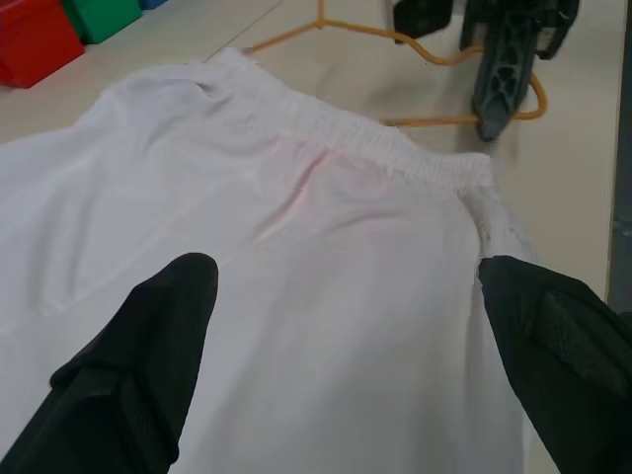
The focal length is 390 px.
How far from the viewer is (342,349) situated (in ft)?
0.587

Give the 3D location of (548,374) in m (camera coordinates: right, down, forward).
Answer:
(0.042, 0.025, 0.070)

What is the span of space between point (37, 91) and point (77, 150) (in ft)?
0.692

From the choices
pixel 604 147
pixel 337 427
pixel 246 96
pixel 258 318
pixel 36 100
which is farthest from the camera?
pixel 36 100

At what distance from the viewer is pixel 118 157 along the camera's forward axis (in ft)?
0.967

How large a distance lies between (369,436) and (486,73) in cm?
20.2

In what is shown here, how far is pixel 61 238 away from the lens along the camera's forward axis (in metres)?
0.250

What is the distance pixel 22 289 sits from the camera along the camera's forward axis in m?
0.227

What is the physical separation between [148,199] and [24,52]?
335mm

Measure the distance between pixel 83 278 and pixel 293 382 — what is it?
0.144 m

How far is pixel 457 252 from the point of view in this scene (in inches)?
8.08

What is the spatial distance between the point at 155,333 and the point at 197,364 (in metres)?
0.022

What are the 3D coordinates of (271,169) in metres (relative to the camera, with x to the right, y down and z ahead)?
(-0.030, -0.047, 0.267)

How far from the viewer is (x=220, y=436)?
16.0 centimetres

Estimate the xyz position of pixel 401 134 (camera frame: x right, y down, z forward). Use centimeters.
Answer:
(5.8, -7.1, 26.4)

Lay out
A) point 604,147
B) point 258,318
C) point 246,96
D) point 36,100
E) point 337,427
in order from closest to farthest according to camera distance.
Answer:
point 337,427, point 258,318, point 604,147, point 246,96, point 36,100

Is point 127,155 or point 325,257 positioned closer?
point 325,257

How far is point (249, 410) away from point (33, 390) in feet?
0.357

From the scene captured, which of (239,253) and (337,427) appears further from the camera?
(239,253)

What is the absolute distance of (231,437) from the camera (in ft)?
0.521

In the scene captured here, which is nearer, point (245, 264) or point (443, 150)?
point (245, 264)

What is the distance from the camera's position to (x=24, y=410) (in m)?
0.177

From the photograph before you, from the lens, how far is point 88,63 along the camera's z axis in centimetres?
47.6
